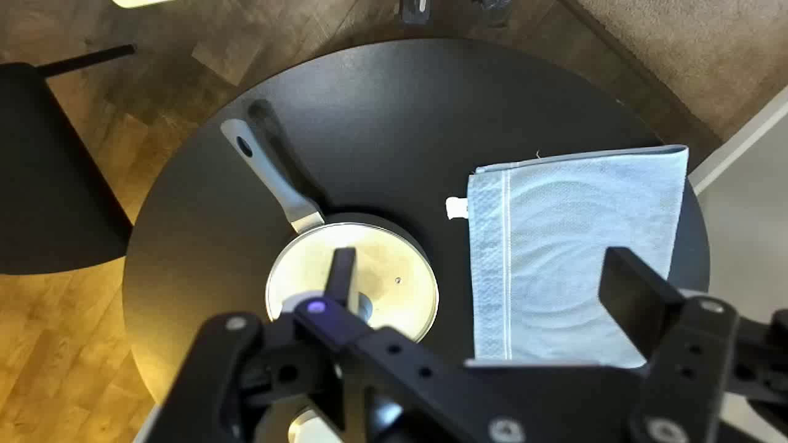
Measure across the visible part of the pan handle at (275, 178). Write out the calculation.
Real span ≈ 19.1 cm
Endpoints: (231, 119), (312, 227)
Apparent span = sqrt((312 - 231)^2 + (227 - 119)^2) = 135 px
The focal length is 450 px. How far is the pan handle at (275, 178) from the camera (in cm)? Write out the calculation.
Distance from the camera = focal length * real span / apparent span = 450 * 19.1 / 135 = 63.7 cm
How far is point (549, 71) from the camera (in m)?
0.632
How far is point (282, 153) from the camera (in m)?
0.674
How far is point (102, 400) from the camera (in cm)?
197.1
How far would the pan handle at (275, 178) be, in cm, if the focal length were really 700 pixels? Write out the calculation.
Distance from the camera = focal length * real span / apparent span = 700 * 19.1 / 135 = 99.0 cm
